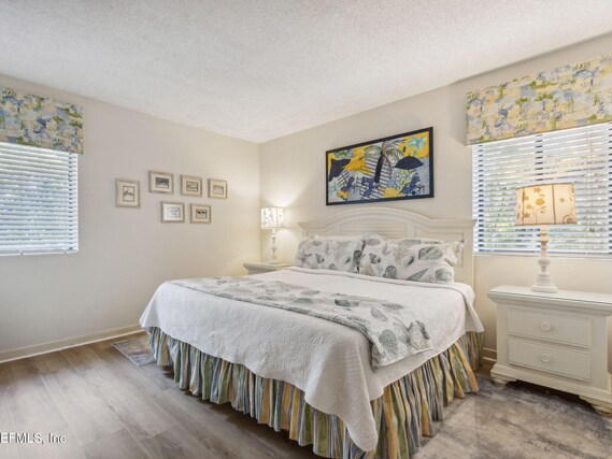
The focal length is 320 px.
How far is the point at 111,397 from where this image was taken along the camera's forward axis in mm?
2109

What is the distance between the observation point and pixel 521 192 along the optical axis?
2.37m

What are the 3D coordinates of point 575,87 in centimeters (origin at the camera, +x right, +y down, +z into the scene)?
(198, -104, 245)

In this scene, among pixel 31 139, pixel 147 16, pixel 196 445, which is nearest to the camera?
pixel 196 445

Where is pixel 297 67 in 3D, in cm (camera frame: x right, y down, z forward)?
(-8, -135, 266)

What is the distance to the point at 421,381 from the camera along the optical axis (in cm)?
177

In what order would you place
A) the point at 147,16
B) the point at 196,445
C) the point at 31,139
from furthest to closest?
the point at 31,139, the point at 147,16, the point at 196,445

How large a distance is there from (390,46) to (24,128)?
3.20m

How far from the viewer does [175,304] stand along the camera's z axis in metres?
2.34

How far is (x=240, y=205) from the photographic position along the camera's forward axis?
4.64 metres

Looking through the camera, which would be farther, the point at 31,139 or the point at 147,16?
the point at 31,139

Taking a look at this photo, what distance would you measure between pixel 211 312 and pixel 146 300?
78.5 inches

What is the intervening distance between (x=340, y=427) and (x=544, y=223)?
1.89 m

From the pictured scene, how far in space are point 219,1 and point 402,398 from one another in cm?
241

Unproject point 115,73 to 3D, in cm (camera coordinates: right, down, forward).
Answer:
(-164, -134, 268)

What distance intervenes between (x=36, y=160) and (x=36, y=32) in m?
1.25

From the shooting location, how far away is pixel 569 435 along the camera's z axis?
178 cm

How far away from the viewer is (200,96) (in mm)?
3164

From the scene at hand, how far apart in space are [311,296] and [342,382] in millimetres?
745

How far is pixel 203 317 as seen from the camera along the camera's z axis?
2.07m

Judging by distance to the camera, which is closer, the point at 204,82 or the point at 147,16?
the point at 147,16

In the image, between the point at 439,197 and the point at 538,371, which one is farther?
the point at 439,197

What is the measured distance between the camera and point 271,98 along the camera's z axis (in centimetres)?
327
